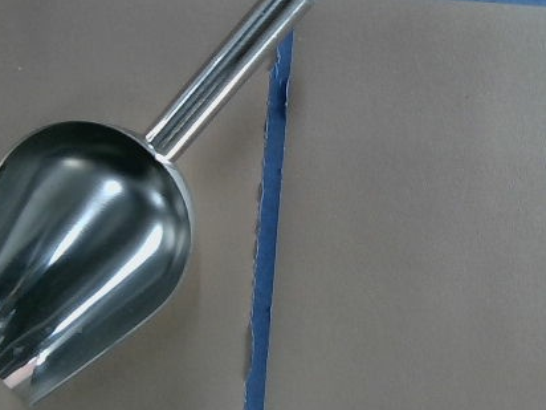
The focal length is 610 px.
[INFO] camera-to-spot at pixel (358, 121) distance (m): 0.32
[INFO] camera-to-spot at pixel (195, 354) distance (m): 0.32
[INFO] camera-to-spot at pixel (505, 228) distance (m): 0.32
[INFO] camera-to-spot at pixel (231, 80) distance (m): 0.27
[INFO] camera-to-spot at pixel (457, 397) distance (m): 0.32
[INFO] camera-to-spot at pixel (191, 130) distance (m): 0.27
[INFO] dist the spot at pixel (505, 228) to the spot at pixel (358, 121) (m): 0.09
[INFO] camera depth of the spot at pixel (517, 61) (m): 0.32
